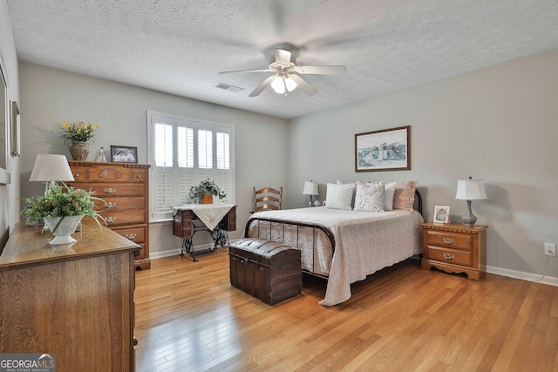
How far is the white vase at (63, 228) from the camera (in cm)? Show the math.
Edges: (43, 218), (82, 218)
True size ≈ 19.5 cm
Apparent size = 82 - 43 = 39 px
Focal length ≈ 280 px
Distance = focal length · true size / apparent size = 280 · 19.5 / 39 = 140.0 cm
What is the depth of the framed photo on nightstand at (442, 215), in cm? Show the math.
Edges: (441, 205), (441, 223)
True size ≈ 24.3 cm
Apparent size = 223 - 205 = 18 px
Distance = focal length · true size / apparent size = 280 · 24.3 / 18 = 378.0 cm
